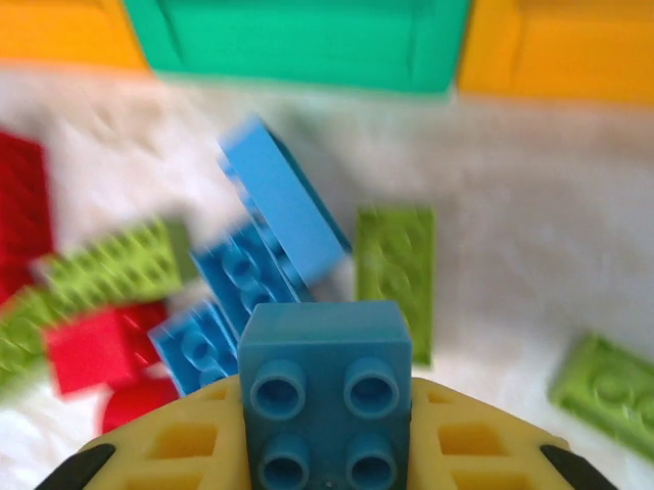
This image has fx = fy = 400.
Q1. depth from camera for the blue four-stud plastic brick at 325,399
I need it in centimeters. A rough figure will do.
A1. 7 cm.

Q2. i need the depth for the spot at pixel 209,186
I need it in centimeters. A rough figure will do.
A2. 19 cm.

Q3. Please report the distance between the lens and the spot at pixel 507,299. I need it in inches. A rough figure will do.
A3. 6 in.

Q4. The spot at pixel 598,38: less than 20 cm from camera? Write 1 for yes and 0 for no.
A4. 1

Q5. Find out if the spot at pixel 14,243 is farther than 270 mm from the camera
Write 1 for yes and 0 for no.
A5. 0

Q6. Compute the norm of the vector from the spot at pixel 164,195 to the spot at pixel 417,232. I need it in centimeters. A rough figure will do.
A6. 12 cm.

